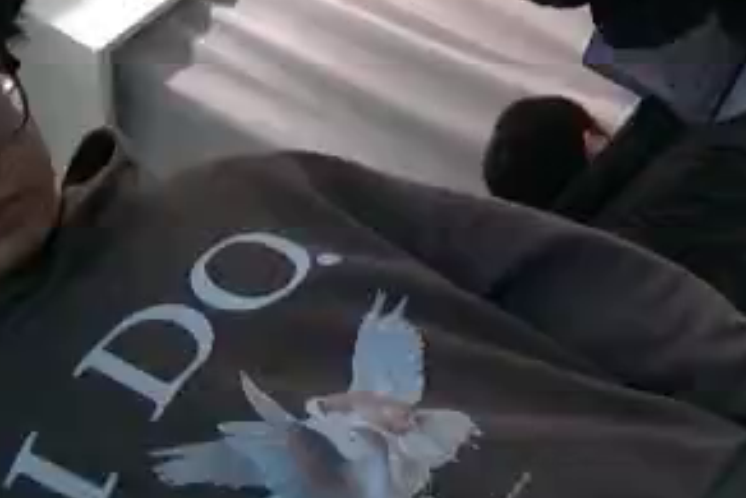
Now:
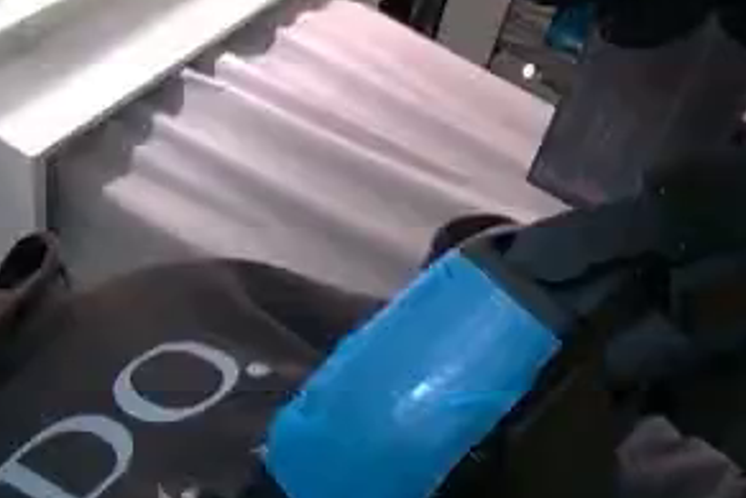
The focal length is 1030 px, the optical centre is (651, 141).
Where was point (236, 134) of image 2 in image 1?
[292, 23]
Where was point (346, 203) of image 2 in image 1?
[402, 90]
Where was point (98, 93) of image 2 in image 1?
out of view
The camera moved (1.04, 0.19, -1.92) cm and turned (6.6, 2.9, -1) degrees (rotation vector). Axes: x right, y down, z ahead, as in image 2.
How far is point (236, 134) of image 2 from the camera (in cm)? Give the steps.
Same point in image 1: (292, 23)
Lens distortion: small
Corrected for the turn = (292, 23) rotated by (-6.6, -2.9, 1) degrees = (236, 134)
Shift in x = 236 - 236 = 0 px, too small to triangulate
Estimated depth: about 365.7 cm
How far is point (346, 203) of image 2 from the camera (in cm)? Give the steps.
Same point in image 1: (402, 90)
Lens distortion: small
Corrected for the turn = (402, 90) rotated by (-6.6, -2.9, 1) degrees = (346, 204)
Shift in y = 204 - 203 = 1 px, too small to triangulate
Estimated depth: about 364.7 cm
